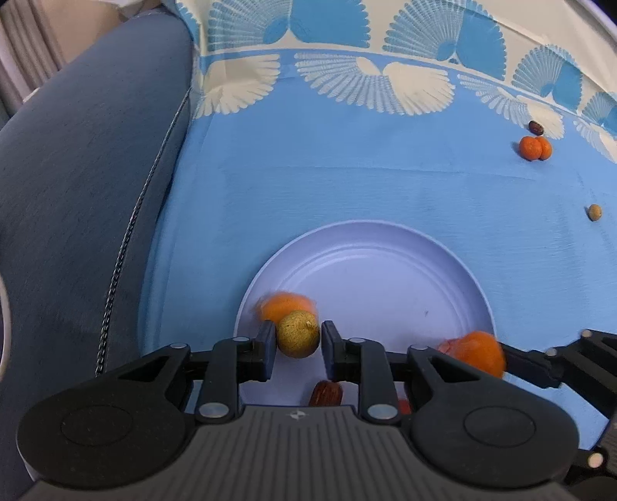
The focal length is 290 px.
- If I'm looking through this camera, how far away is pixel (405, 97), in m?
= 0.371
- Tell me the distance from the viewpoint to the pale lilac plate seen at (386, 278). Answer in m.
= 0.229
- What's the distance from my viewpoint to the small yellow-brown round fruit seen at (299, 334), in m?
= 0.161
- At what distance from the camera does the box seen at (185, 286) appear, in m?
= Box not found.
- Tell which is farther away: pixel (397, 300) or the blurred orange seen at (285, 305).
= pixel (397, 300)
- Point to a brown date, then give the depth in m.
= (326, 393), 0.177 m
